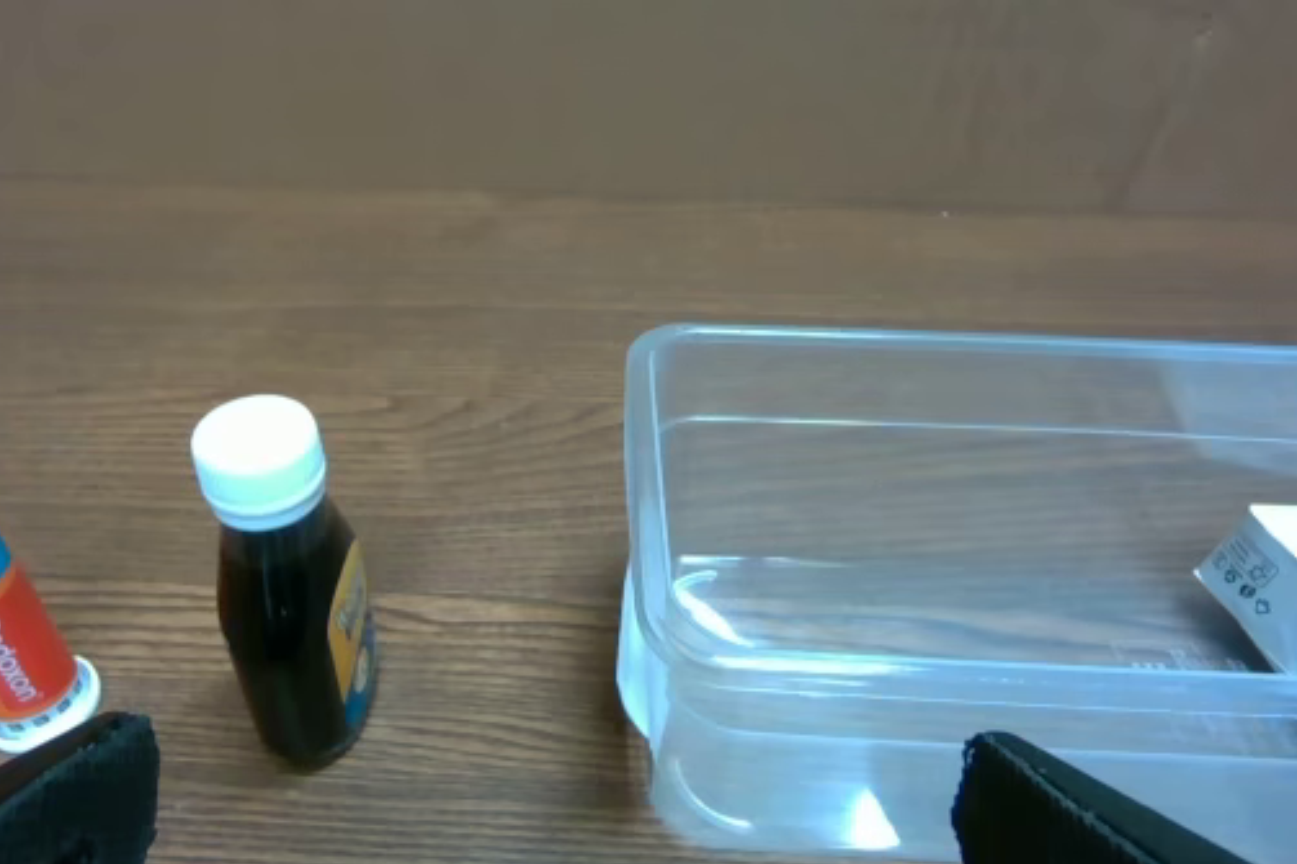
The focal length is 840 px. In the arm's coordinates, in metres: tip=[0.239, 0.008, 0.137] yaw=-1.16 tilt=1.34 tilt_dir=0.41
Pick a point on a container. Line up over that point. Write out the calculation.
Container: pixel (950, 563)
Where the gripper would land: below the image
Error right in the image ≈ 0.158 m
Error up in the image ≈ 0.174 m
Image right, in the arm's axes = (cos(yaw), sin(yaw)) = (cos(-1.16), sin(-1.16)) = (0.399, -0.917)
Image up, in the arm's axes = (-sin(yaw), cos(yaw)) = (0.917, 0.399)
Move = error right * image right + error up * image up = 0.158 * (0.399, -0.917) + 0.174 * (0.917, 0.399) = (0.223, -0.075) m
New position = tip + move = (0.239, 0.008) + (0.223, -0.075) = (0.462, -0.067) m
Distance to move = sqrt(0.223^2 + (-0.075)^2) = 0.235 m
Lined up before moving (within 0.02 m)? 0.235 >= 0.02, so no
